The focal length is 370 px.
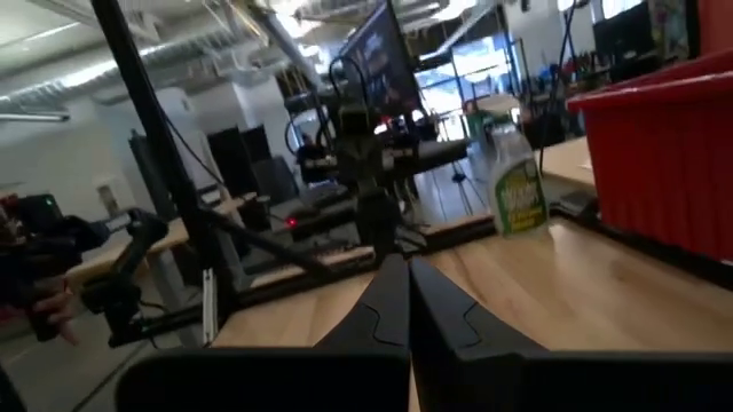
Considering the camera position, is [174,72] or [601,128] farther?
[174,72]

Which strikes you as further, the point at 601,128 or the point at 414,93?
the point at 414,93

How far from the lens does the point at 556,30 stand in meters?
5.09

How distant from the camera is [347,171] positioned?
0.58m

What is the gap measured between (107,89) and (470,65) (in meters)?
4.80

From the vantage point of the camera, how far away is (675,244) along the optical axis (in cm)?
47.2

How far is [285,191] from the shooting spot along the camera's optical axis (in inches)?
182.51

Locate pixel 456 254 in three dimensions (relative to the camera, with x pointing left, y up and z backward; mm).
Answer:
(-175, -92, -744)

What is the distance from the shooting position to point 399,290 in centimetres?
8.2

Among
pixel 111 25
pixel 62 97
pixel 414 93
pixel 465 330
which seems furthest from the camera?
pixel 62 97

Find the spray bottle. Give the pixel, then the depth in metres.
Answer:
[518, 189], 0.713 metres

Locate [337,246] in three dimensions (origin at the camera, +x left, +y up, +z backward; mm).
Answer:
(83, -102, -1002)

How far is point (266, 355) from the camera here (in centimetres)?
3.5

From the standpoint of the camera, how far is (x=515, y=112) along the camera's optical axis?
704 millimetres

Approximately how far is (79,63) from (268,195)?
2783 millimetres

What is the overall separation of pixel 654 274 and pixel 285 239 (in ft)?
3.05

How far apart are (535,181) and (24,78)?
19.086 feet

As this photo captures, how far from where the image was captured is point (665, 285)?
458 mm
